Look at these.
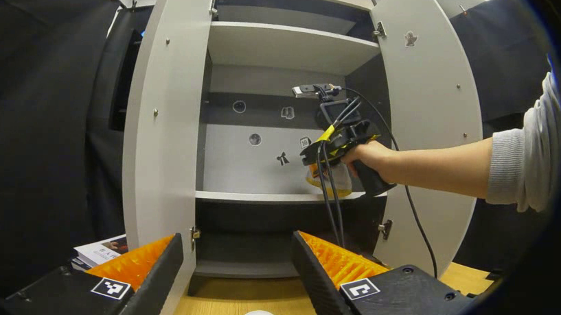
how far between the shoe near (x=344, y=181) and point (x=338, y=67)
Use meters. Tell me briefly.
approx 0.518 m
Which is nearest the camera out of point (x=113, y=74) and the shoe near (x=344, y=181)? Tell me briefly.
That's the shoe near (x=344, y=181).
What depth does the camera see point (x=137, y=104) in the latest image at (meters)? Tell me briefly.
It's roughly 0.178 m from the lens.
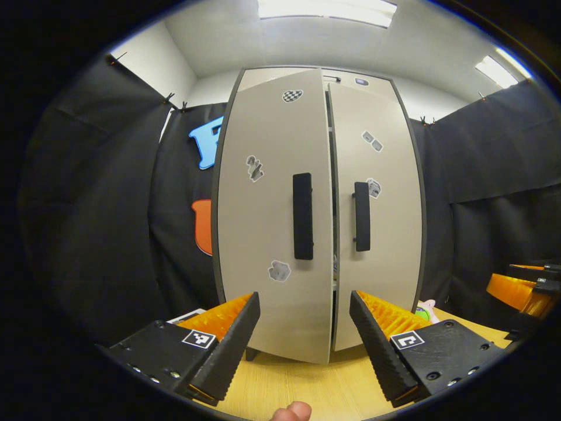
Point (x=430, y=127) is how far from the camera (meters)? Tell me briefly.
That's 0.970 m.
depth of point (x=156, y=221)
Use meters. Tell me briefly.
Depth: 0.888 m.
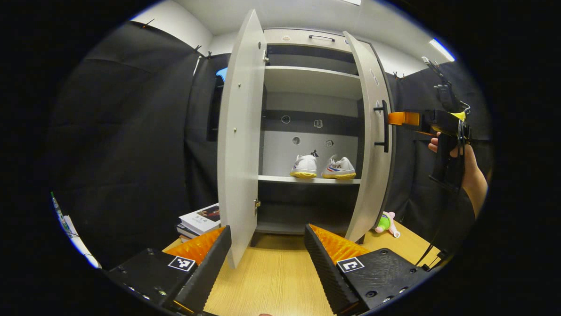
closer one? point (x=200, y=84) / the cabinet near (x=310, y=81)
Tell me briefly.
The cabinet near (x=310, y=81) sits closer.
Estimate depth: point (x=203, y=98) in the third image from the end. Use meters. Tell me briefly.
Estimated at 0.591 m.
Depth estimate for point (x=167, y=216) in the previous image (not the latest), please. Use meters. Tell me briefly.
Looks like 0.916 m.
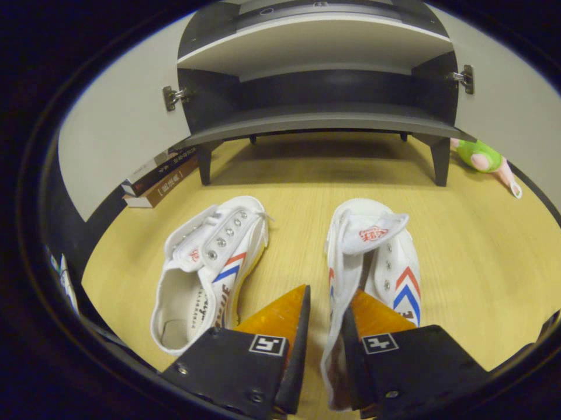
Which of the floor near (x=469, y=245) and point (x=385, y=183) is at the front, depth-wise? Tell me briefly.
The floor near (x=469, y=245).
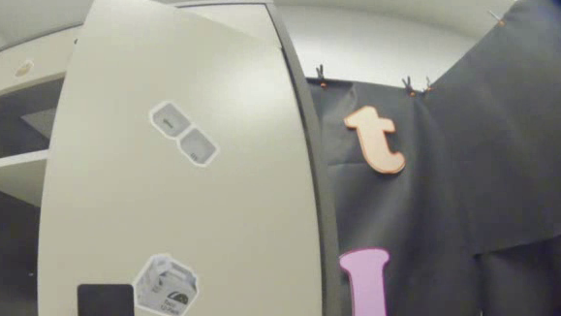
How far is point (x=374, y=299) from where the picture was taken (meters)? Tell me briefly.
0.780 m, roughly.
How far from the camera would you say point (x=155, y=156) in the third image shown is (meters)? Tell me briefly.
The depth is 0.691 m.
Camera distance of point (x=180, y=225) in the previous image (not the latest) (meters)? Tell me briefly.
Close to 0.303 m.
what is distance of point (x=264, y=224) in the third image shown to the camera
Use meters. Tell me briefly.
Maybe 0.591 m.
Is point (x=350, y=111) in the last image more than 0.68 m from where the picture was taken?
Yes
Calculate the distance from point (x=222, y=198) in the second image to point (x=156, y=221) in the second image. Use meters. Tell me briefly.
My estimate is 0.744 m.
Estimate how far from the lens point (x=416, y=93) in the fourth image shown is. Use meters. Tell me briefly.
Roughly 0.281 m from the viewpoint.
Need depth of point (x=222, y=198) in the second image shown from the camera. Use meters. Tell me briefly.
Roughly 0.425 m from the viewpoint.
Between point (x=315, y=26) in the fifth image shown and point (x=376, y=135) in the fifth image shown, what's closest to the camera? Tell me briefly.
The nearer one is point (x=376, y=135) in the fifth image shown.
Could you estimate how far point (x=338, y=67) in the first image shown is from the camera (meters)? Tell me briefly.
Somewhere near 0.747 m.
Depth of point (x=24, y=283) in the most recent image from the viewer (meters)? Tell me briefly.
0.387 m from the camera.
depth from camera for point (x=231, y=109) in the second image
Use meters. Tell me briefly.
0.458 m, roughly.
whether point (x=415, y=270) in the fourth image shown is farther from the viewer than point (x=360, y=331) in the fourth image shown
Yes
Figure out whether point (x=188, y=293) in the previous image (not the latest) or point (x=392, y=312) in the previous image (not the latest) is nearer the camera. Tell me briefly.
Point (x=392, y=312) in the previous image (not the latest), by the look of it.
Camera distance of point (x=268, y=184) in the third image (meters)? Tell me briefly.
About 0.832 m from the camera.
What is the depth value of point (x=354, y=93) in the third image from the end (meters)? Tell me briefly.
Around 0.661 m.
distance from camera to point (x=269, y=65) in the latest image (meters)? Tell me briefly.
I'd estimate 0.392 m.
